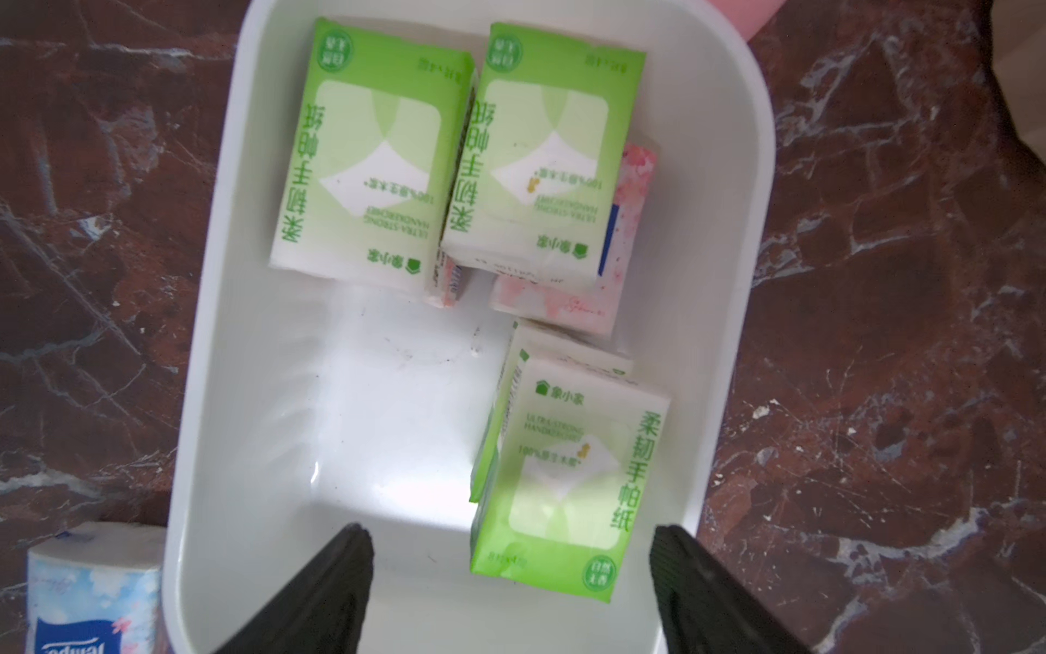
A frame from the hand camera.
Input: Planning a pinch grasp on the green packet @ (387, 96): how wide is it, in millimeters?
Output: 50 mm
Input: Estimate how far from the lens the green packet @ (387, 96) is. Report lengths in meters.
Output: 0.112 m
